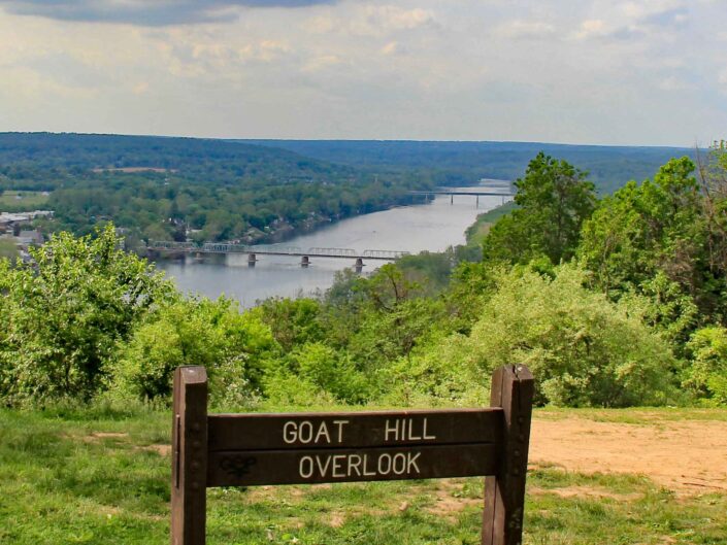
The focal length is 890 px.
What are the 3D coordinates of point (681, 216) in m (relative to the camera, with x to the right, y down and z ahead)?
(11.33, -1.99, 31.59)

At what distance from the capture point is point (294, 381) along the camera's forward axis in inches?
1031

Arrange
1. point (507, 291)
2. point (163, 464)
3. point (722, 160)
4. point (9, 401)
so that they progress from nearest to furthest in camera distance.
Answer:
point (163, 464), point (9, 401), point (507, 291), point (722, 160)

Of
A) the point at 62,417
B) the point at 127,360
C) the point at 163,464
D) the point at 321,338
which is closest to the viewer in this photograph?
the point at 163,464

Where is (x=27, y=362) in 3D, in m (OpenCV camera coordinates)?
(-7.08, 1.89, 18.66)

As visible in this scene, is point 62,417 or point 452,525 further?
point 62,417

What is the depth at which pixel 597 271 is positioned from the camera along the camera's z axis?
31.7 m

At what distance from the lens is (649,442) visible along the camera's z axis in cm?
1210

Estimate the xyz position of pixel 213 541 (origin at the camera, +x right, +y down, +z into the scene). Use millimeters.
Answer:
(-1138, 2049, 6742)

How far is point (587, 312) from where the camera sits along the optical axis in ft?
62.5

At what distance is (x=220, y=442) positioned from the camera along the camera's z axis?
4.17 metres

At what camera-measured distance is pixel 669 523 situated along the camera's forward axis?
7875 mm

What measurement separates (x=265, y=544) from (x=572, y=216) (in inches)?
1408

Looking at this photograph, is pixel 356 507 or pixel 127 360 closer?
pixel 356 507

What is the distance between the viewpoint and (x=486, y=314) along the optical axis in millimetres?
23172

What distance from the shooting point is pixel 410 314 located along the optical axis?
121 feet

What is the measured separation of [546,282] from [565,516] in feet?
46.8

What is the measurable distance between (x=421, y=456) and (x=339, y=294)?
63.5 metres

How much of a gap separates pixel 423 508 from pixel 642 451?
4591 mm

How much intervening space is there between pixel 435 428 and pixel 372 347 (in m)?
33.1

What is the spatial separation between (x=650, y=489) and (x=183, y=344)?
1222 cm

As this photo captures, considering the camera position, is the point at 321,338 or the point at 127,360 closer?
the point at 127,360

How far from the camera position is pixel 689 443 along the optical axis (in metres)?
12.2
